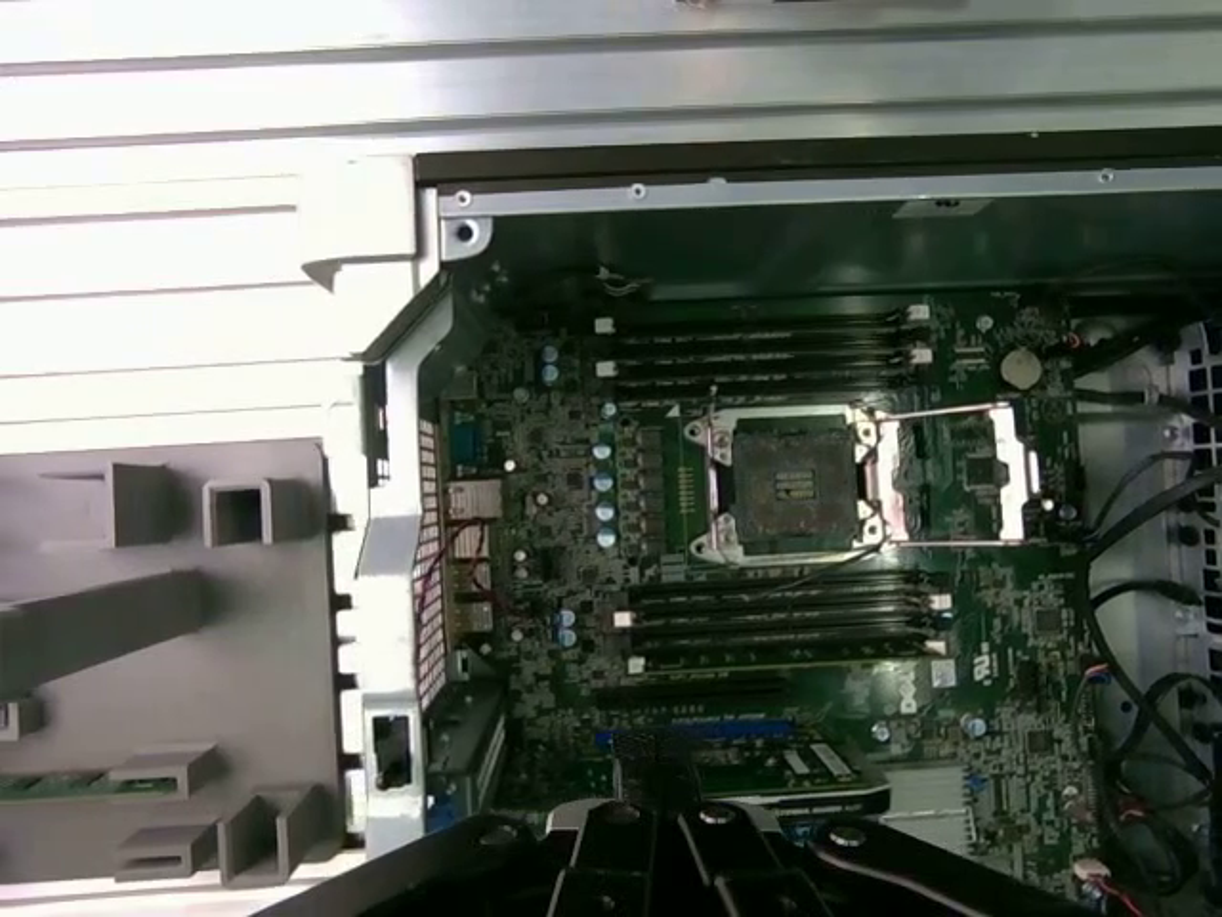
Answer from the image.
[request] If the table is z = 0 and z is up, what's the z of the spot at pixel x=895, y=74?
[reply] 0.000 m
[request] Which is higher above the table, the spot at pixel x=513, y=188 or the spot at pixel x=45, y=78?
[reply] the spot at pixel x=513, y=188
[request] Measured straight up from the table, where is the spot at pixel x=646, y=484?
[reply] 0.021 m
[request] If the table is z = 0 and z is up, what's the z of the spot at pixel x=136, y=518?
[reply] 0.027 m
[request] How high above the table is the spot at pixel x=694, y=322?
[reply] 0.018 m
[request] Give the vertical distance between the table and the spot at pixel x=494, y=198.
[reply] 0.166 m
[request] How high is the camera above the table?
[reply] 0.378 m
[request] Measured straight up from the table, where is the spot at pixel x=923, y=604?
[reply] 0.025 m
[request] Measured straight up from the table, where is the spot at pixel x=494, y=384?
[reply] 0.016 m
